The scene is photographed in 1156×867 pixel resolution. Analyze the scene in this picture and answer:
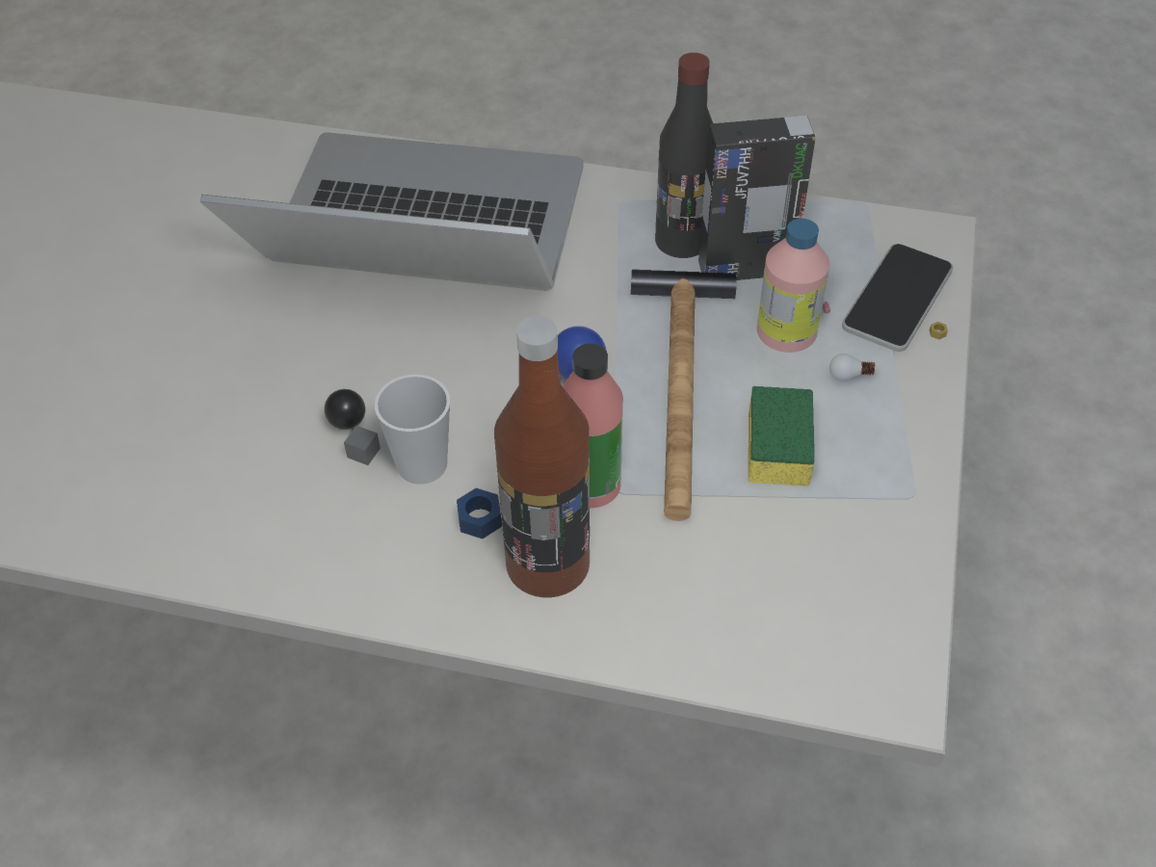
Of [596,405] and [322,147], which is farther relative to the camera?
[322,147]

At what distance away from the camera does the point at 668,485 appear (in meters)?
1.242

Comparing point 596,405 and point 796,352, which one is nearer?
point 596,405

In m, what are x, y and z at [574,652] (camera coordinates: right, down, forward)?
(-0.003, 0.188, 1.156)

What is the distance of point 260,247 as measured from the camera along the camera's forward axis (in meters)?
1.418

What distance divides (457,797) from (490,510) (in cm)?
64.1

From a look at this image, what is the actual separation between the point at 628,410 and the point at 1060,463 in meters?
1.027

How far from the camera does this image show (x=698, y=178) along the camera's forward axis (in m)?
1.381

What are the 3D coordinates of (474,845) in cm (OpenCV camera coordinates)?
(-13.1, 52.0, 170.0)

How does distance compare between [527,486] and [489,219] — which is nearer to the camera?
[527,486]

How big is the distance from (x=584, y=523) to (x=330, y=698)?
2.709 feet

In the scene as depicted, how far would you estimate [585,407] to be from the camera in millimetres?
1151

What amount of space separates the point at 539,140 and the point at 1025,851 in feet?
5.090

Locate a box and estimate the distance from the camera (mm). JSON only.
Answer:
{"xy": [752, 191], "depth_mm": 1347}

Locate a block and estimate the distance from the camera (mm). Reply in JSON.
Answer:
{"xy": [361, 445], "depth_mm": 1274}

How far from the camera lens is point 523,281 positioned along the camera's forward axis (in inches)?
55.69

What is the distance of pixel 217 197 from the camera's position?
1.270m

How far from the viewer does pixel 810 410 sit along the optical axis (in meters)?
1.273

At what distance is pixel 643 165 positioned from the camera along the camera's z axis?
2.543 metres
